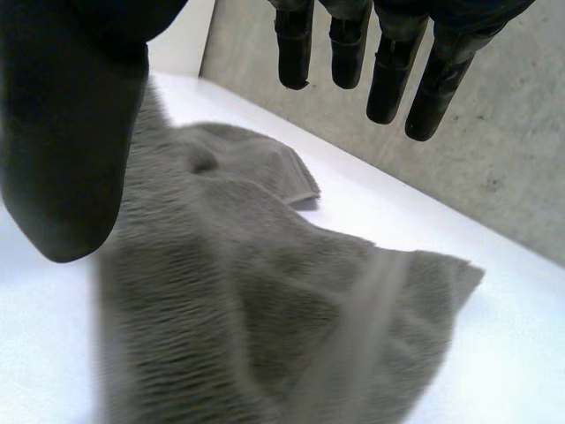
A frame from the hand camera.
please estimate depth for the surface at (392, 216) 52.2 centimeters
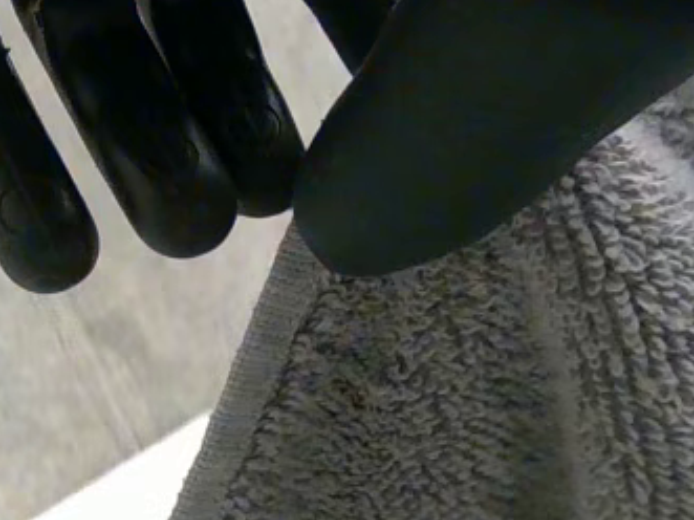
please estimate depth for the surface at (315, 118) 80.3 centimeters
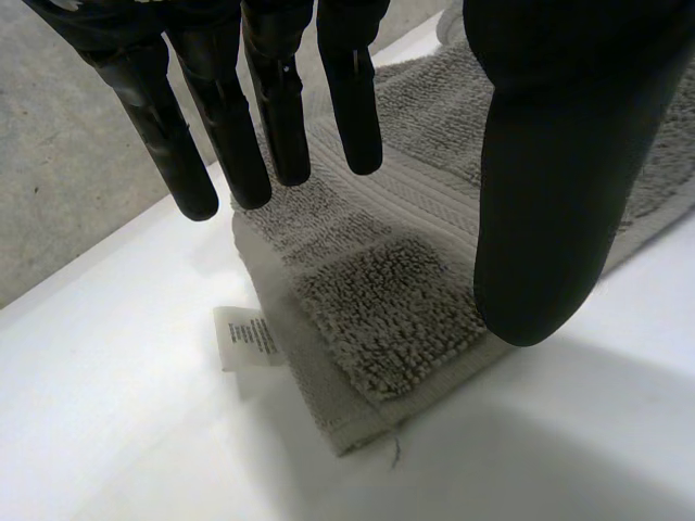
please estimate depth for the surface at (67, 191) 57.8 centimeters
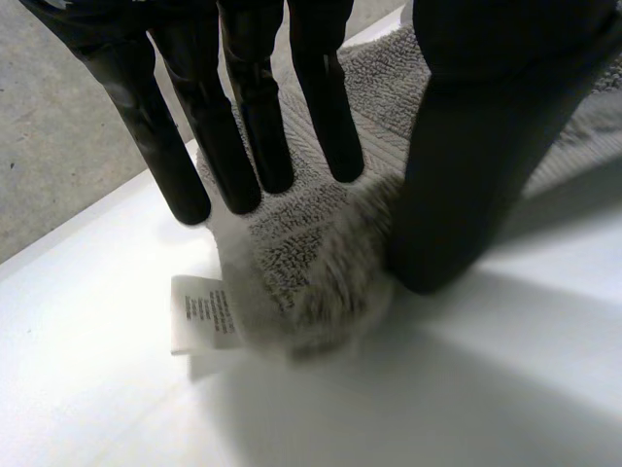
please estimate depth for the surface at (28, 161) 52.8 centimeters
